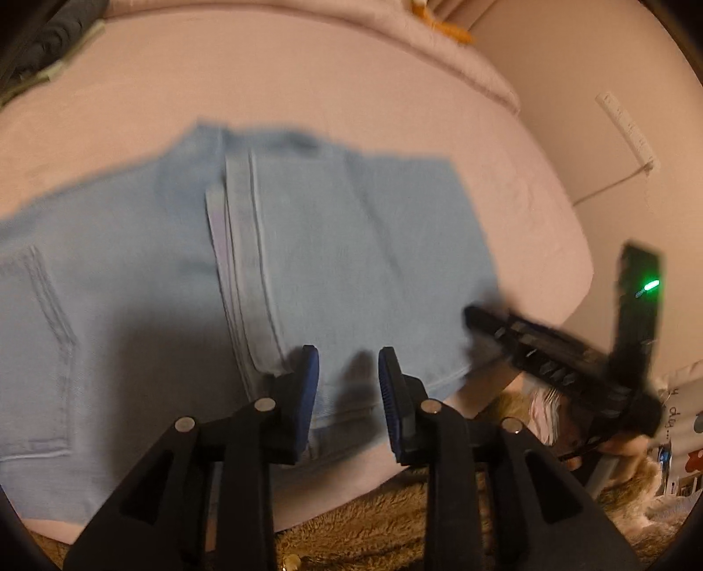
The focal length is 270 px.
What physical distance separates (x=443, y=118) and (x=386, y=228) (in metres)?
0.27

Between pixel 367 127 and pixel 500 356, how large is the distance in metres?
0.23

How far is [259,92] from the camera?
6.85 inches

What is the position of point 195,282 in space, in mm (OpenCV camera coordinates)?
(-71, -2, 108)

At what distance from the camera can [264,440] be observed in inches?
2.52

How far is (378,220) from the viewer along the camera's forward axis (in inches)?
6.63

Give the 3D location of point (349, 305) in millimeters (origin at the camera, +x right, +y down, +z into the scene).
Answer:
(-2, 9, 140)

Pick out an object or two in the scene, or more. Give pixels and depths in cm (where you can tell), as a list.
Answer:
- shaggy rug (387,518)
- pink bed (351,79): 24.6 cm

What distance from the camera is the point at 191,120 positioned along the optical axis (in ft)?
0.45

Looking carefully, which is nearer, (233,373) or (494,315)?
(233,373)

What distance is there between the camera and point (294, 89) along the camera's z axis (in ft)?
0.64

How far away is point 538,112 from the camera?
876 millimetres

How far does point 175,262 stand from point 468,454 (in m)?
0.13

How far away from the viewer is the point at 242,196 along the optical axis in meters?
0.13

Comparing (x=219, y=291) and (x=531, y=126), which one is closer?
(x=219, y=291)

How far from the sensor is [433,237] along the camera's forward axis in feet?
0.62

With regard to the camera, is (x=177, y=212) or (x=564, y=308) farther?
(x=564, y=308)

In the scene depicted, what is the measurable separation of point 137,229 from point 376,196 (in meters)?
0.15
